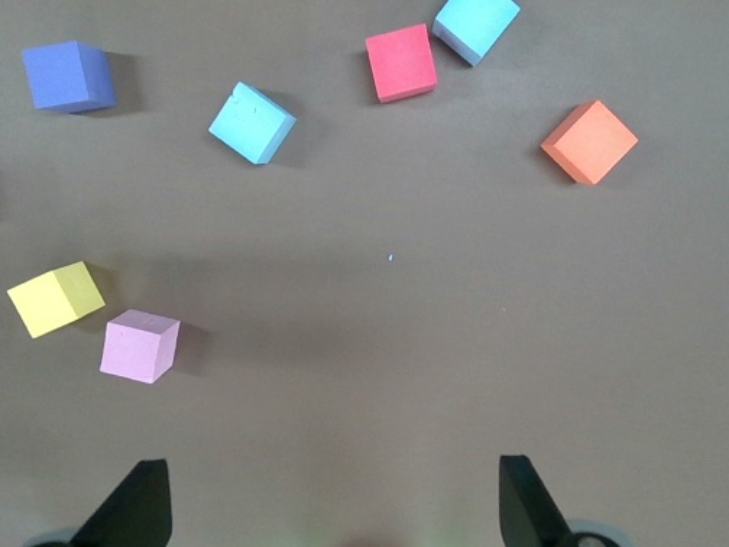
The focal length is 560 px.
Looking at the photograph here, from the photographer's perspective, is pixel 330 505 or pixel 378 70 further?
pixel 330 505

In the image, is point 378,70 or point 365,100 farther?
point 365,100

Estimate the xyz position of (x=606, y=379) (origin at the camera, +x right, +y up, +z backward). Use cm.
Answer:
(28.9, -12.7, -66.3)

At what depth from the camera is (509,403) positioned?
67.7cm

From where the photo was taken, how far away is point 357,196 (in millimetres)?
640

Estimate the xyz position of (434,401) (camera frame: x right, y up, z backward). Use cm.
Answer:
(8.6, -15.5, -68.3)

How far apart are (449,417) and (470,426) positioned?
2.9 centimetres

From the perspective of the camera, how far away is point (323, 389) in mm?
689

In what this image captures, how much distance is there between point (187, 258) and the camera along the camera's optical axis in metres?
0.667

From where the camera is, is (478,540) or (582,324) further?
(478,540)

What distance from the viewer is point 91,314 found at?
0.688 m

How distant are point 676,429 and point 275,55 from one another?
0.642 metres

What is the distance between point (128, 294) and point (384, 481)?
391mm

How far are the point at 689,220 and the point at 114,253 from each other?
26.26 inches

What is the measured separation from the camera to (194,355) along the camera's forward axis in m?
0.691

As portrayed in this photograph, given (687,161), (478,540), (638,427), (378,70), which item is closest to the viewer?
(378,70)

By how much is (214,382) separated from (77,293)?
7.49 inches

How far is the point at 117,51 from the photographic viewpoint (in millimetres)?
624

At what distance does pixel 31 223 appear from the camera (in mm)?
669

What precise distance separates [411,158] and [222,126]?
20.8cm

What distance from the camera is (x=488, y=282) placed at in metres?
0.650

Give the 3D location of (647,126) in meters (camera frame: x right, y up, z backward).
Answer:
(0.311, 0.161, -0.603)

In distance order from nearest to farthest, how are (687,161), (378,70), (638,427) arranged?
(378,70)
(687,161)
(638,427)
